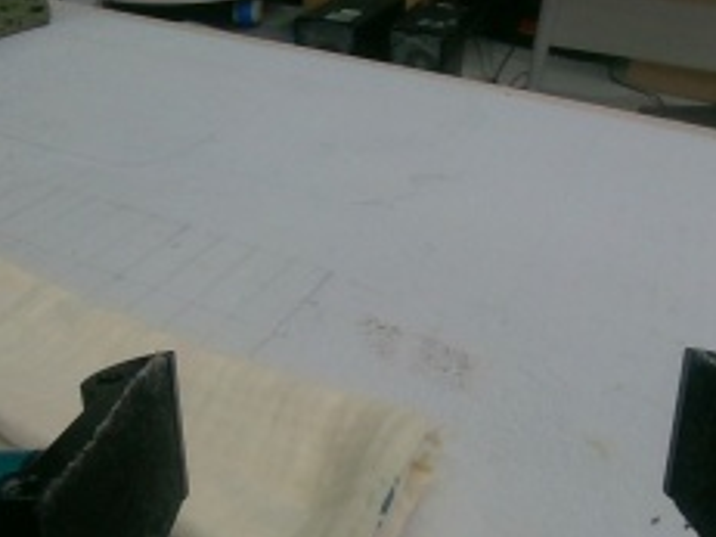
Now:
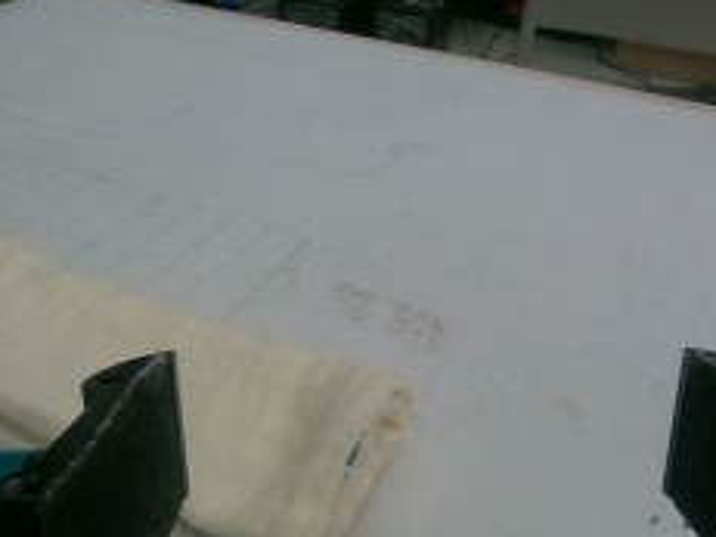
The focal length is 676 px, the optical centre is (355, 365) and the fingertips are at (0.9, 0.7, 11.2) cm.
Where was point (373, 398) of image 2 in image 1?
[406, 442]
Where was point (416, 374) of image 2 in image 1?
[444, 413]
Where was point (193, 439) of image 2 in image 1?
[222, 479]
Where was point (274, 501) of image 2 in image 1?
out of view
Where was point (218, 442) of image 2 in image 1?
[249, 485]
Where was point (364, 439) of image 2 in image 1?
[397, 484]
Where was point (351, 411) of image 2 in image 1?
[384, 455]
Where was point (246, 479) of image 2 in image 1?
[278, 524]
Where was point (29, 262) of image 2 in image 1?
[58, 296]
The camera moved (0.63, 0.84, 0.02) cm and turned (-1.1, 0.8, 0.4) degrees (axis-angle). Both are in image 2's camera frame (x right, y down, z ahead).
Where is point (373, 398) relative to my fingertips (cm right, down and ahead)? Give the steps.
In image 1: (406, 442)
Lens distortion: small
Without the rotation = (406, 442) rotated by (1.1, -0.8, -0.4) degrees = (397, 428)
Parallax in y = 428 − 398 = 30 px
Pixels from centre = 428 − 365 = 63 px
Depth = (focal length × move down − pixels from centre × move ahead) ÷ parallax = (676 × 0.84 − 63 × 0.02) ÷ 30 = (567.84 − 1.26) ÷ 30 = 566.58 ÷ 30 = 18.9 cm
Right of the camera = (x − centre x) × depth ÷ focal length = (373 − 355) × 18.9 ÷ 676 = 0.5 cm
Down from the camera = (y − centre y) × depth ÷ focal length = (398 − 365) × 18.9 ÷ 676 = 0.9 cm
Offset = (right, down, depth) − fingertips = (0.5, 0.9, 18.9) − (0.9, 0.7, 11.2) = (-0.4, 0.2, 7.7) cm
If I closed now, would that point be between the fingertips? no
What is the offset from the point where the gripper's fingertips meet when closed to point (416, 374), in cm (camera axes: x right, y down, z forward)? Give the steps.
In image 1: (444, 413)
Lens distortion: small
Without the rotation = (444, 413) rotated by (1.1, -0.8, -0.4) degrees = (435, 399)
Parallax in y = 399 − 374 = 25 px
Pixels from centre = 399 − 365 = 34 px
Depth = (focal length × move down − pixels from centre × move ahead) ÷ parallax = (676 × 0.84 − 34 × 0.02) ÷ 25 = (567.84 − 0.68) ÷ 25 = 567.16 ÷ 25 = 22.7 cm
Right of the camera = (x − centre x) × depth ÷ focal length = (416 − 355) × 22.7 ÷ 676 = 2.0 cm
Down from the camera = (y − centre y) × depth ÷ focal length = (374 − 365) × 22.7 ÷ 676 = 0.3 cm
Offset = (right, down, depth) − fingertips = (2.0, 0.3, 22.7) − (0.9, 0.7, 11.2) = (1.1, -0.4, 11.5) cm
If I closed now, would that point be between the fingertips? no
